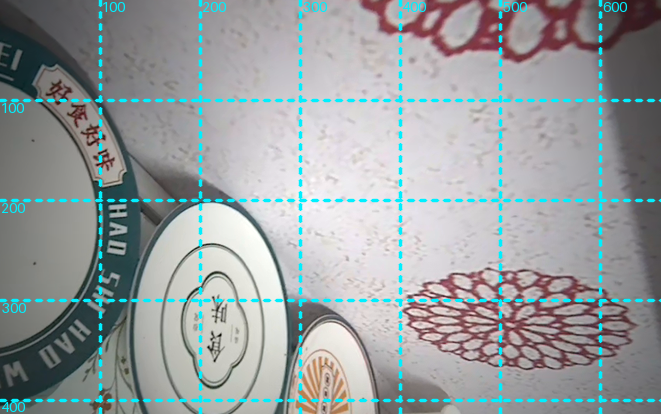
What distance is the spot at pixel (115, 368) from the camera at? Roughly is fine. The distance from the camera to the spot at pixel (115, 368) is 30 centimeters.
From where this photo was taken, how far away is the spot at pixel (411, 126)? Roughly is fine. The range from the camera to the spot at pixel (411, 126) is 32 centimeters.
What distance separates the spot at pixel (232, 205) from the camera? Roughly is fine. As far as I can tell, the spot at pixel (232, 205) is 40 centimeters from the camera.
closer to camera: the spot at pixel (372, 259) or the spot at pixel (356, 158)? Looking at the spot at pixel (372, 259) and the spot at pixel (356, 158), what sits nearer the lens is the spot at pixel (356, 158).
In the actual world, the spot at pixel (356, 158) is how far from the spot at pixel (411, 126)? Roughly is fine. Taking depth into account, the spot at pixel (356, 158) and the spot at pixel (411, 126) are 4 centimeters apart.
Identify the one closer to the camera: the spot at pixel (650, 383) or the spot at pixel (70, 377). Checking the spot at pixel (650, 383) against the spot at pixel (70, 377), the one with less depth is the spot at pixel (70, 377).
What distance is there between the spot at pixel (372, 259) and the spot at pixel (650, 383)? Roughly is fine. The direct distance between the spot at pixel (372, 259) and the spot at pixel (650, 383) works out to 28 centimeters.
